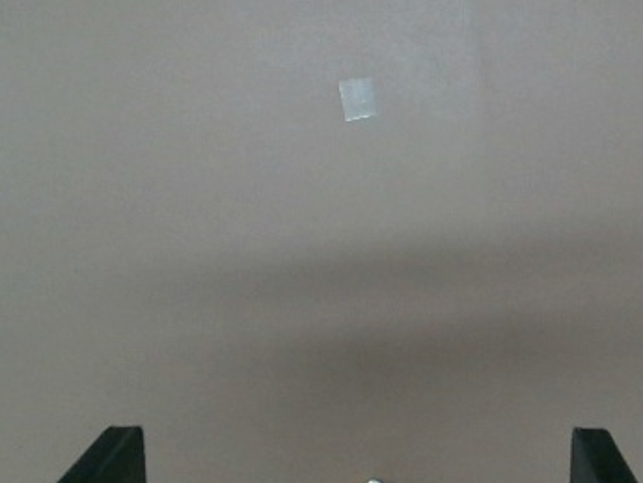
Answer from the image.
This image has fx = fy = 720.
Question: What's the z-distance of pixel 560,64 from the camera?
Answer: About 50.7 cm

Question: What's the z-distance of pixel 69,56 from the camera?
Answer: About 55.3 cm

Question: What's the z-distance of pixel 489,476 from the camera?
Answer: About 56.4 cm

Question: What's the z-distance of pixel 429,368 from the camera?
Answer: About 55.6 cm

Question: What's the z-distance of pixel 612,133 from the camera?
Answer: About 51.0 cm

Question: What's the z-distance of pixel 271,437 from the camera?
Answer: About 58.1 cm

